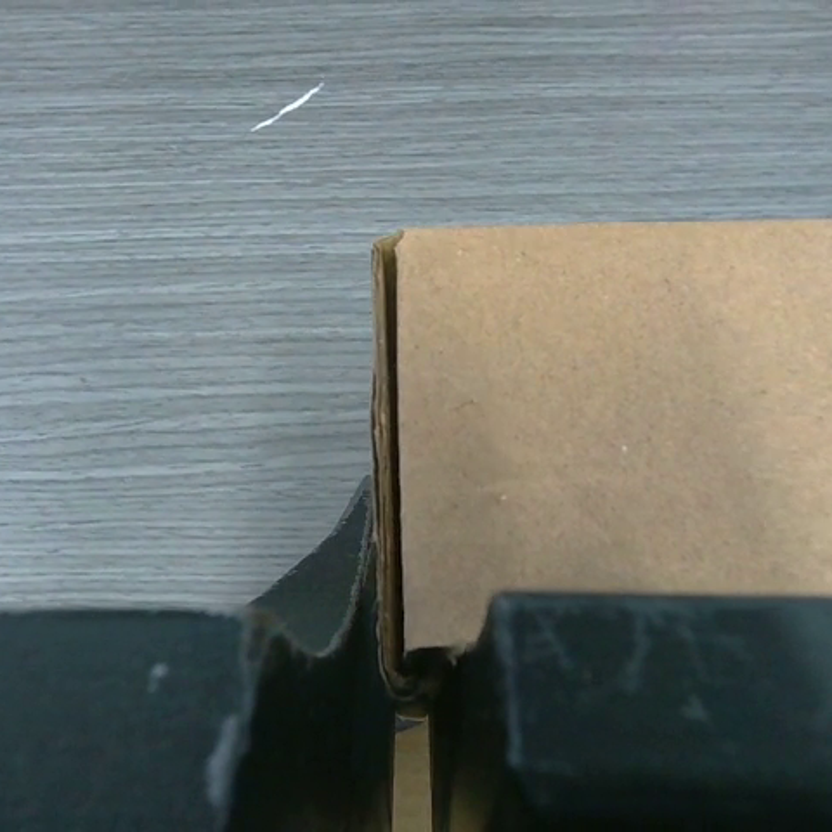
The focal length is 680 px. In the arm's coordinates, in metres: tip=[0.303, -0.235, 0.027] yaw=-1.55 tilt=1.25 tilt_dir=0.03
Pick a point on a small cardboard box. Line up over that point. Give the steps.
Small cardboard box: pixel (638, 406)
Going straight down, the gripper lands at: (411, 503)
Gap right in the picture ≈ 0.025 m
Gap up in the picture ≈ -0.013 m (as if seen from straight overhead; perspective puts the point's pixel above the landing spot)
Picture right, in the arm's axes = (cos(yaw), sin(yaw)) = (cos(-1.55), sin(-1.55)) = (0.021, -1.000)
Picture up, in the arm's axes = (-sin(yaw), cos(yaw)) = (1.000, 0.021)
Move = gap right × picture right + gap up × picture up = 0.025 × (0.021, -1.000) + (-0.013) × (1.000, 0.021) = (-0.012, -0.025) m
Goal = tip + move = (0.303, -0.235) + (-0.012, -0.025) = (0.291, -0.260) m
Length of the move = √((-0.012)² + (-0.025)²) = 0.028 m
Lined up already (within 0.02 m)? 0.028 ≥ 0.02, so no
